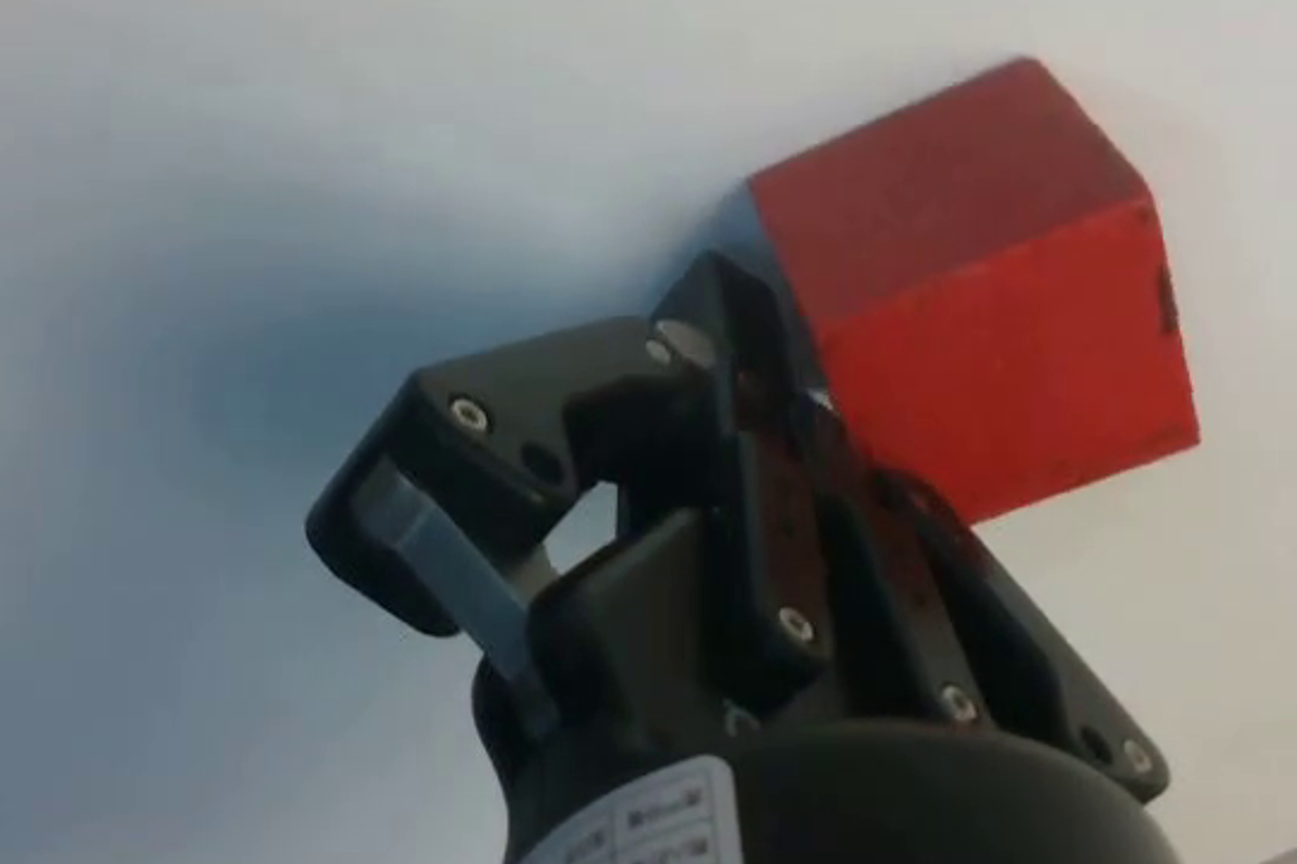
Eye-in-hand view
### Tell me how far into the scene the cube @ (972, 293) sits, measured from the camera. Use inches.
7.9 inches

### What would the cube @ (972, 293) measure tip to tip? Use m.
0.067 metres

